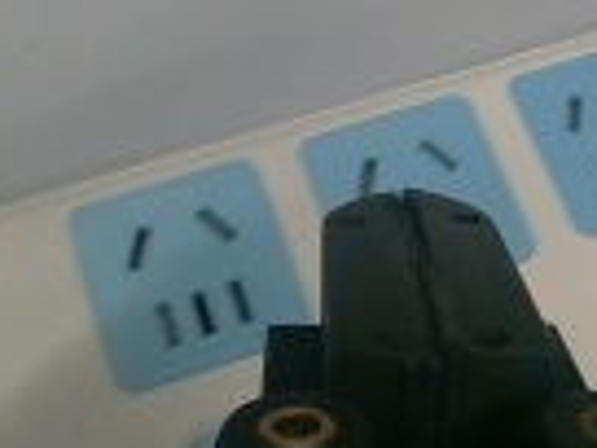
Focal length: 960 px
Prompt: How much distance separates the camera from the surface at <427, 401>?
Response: 2.9 inches

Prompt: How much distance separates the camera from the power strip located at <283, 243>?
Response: 6.5 inches

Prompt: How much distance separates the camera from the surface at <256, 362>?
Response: 6.2 inches

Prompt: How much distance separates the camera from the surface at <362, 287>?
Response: 3.4 inches

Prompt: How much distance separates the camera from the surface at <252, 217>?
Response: 6.6 inches

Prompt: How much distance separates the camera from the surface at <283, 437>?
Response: 2.6 inches

